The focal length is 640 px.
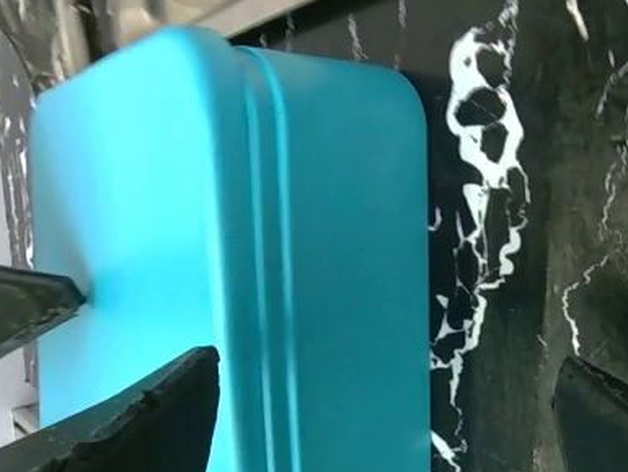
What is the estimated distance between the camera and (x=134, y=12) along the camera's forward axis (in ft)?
1.116

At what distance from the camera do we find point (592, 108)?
15.0cm

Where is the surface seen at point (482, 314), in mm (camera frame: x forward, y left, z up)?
(180, -49, -23)

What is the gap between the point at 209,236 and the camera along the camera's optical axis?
0.527ft

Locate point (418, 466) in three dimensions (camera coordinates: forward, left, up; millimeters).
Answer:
(197, -33, -74)

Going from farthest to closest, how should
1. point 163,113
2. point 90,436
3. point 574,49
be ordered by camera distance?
point 163,113
point 574,49
point 90,436

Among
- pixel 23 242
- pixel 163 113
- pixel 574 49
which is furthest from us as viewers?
pixel 23 242

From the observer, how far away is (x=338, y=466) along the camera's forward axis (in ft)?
0.581

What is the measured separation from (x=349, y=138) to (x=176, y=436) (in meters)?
0.089

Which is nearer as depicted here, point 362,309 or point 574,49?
point 574,49

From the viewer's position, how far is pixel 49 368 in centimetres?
28.7

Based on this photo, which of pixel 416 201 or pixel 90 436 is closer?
pixel 90 436

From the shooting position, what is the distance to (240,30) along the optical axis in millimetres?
254

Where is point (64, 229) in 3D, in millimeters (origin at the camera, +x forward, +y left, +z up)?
(258, 95, 2)

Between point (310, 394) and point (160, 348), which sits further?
point (160, 348)

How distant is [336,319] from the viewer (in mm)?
174

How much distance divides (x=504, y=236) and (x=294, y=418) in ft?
0.248

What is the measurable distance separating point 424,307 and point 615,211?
6.7cm

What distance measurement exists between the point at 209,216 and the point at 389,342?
2.55 inches

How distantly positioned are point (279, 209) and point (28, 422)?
57.5 cm

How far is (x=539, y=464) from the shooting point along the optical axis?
0.167 metres

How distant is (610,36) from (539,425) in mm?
101

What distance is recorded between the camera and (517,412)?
0.172 m
